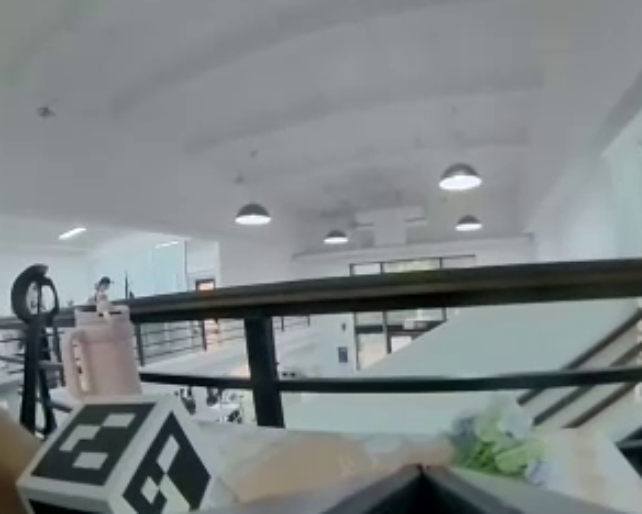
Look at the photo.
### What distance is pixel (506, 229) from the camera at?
6.28 metres.

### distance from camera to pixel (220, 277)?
6.88 metres.

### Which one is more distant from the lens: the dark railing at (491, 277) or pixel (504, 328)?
Pixel (504, 328).

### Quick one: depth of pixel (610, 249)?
2.42 metres.

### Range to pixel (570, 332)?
1.63 metres.

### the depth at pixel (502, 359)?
1.83 metres.

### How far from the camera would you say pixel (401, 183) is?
6.76 metres.

